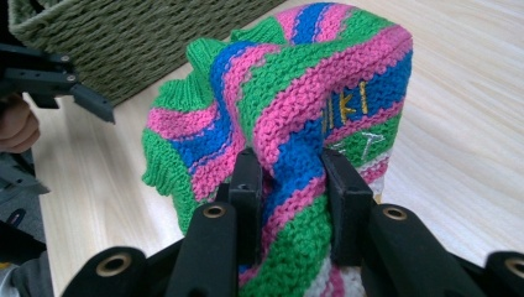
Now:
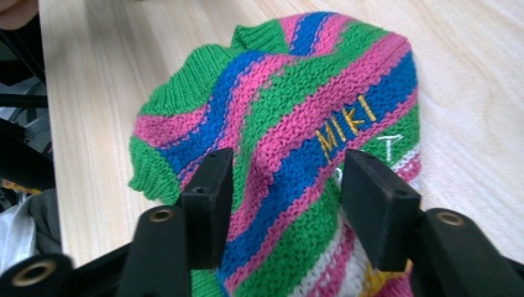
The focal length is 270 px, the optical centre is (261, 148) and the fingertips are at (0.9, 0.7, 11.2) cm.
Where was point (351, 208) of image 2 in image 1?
[218, 244]
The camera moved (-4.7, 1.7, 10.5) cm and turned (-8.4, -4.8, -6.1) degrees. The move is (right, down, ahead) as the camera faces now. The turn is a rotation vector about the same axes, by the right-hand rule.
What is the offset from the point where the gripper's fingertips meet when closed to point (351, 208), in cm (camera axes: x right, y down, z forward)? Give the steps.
In image 1: (218, 244)
Lens distortion: small
Corrected for the turn = (218, 244) rotated by (8.4, 4.8, 6.1) degrees = (235, 197)
Shift in x = 235 − 351 = -116 px
Pixels from centre = 235 − 261 = -26 px
Depth = (focal length × move right − pixels from centre × move ahead) / shift = (270 × (-4.7) − (-26) × 10.5) / (-116) = (-1269 − (-273)) / (-116) = -996 / (-116) = 8.6 cm
Right of the camera = (x − centre x) × depth / focal length = (351 − 261) × 8.6 / 270 = 2.9 cm
Down from the camera = (y − centre y) × depth / focal length = (208 − 148) × 8.6 / 270 = 1.9 cm
Offset = (right, down, depth) − fingertips = (2.9, 1.9, 8.6) − (0.9, 0.7, 11.2) = (2.0, 1.2, -2.6) cm
Between the fingers? maybe
